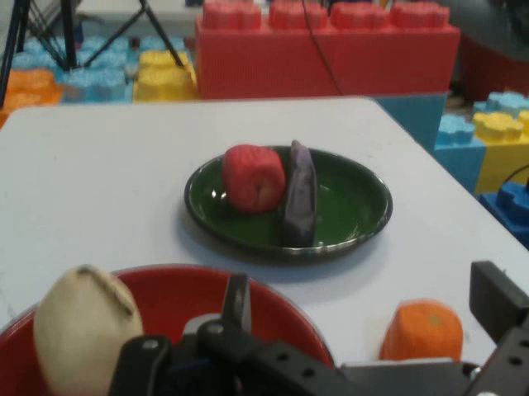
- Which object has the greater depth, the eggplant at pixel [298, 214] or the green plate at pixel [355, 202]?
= green plate
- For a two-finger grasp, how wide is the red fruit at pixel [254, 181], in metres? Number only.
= 0.068
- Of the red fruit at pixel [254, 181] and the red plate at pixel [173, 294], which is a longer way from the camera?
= red fruit
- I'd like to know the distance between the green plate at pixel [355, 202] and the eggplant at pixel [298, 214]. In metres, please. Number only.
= 0.106
